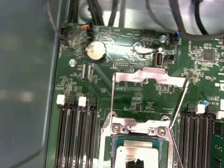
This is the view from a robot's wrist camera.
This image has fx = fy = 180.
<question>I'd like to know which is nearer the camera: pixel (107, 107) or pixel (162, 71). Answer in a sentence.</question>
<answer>Between pixel (107, 107) and pixel (162, 71), the one more in the foreground is pixel (162, 71).</answer>
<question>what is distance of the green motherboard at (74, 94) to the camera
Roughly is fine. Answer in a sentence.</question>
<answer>The depth of the green motherboard at (74, 94) is 187 mm.</answer>
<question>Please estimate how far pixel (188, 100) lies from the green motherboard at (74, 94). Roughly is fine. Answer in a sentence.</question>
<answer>In the real scene, pixel (188, 100) and the green motherboard at (74, 94) are separated by 121 mm, point to point.</answer>
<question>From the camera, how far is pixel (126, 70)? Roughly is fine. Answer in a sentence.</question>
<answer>Seen from the camera, pixel (126, 70) lies at a depth of 190 mm.</answer>
